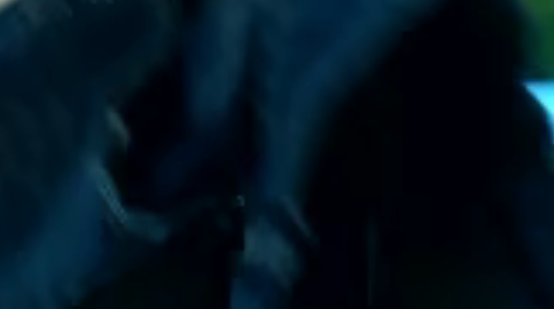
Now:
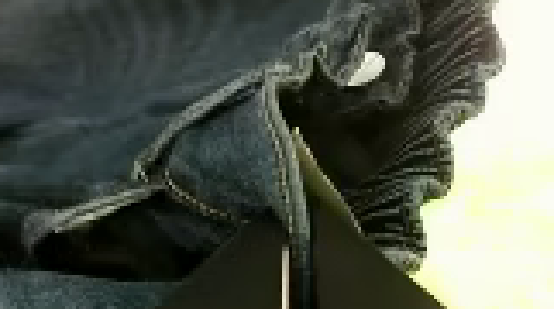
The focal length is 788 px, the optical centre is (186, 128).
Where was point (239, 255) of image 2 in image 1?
on the gripper
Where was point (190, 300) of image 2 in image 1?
on the gripper
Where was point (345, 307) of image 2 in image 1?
on the gripper
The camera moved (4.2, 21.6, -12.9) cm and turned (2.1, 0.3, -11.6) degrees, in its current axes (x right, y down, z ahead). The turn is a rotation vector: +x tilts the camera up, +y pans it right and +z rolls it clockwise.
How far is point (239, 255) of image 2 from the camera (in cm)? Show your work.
Same point in image 1: it moves with the camera, so can't triangulate
Depth ≈ 13.3 cm
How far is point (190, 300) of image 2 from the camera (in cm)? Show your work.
Same point in image 1: it moves with the camera, so can't triangulate
Depth ≈ 11.6 cm
